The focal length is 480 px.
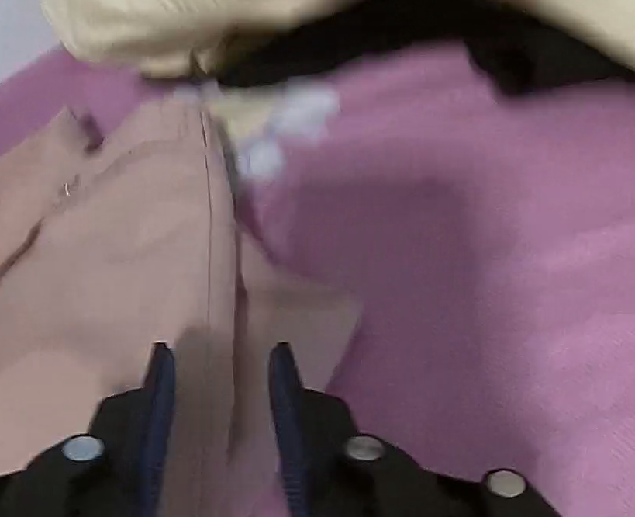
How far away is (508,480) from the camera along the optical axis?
2.88 inches

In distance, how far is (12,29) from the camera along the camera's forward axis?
33.6 centimetres

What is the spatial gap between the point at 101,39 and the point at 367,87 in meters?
0.15

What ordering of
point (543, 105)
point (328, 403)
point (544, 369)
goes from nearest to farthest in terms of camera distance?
point (328, 403) < point (544, 369) < point (543, 105)

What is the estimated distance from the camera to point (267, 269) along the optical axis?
7.54 inches

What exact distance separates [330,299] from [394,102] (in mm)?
112

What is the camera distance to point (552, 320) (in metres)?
0.15

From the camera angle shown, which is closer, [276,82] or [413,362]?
[413,362]

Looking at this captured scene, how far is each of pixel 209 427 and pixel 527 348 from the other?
0.11 meters

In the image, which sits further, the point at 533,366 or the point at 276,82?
the point at 276,82

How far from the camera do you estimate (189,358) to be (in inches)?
6.19

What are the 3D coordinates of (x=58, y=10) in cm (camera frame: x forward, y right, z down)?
(22.2, -14.4, -14.7)

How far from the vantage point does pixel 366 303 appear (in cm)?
18.4

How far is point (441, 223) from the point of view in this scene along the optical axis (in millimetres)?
191

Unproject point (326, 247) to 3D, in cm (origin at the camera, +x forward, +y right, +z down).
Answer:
(20.6, 0.4, -0.5)

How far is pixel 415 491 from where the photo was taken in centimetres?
7.1

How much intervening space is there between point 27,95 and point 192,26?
262 mm

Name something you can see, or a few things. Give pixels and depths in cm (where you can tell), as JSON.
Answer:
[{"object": "beige garment", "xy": [59, 299]}, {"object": "pink sheet", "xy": [563, 299], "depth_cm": 15.6}]
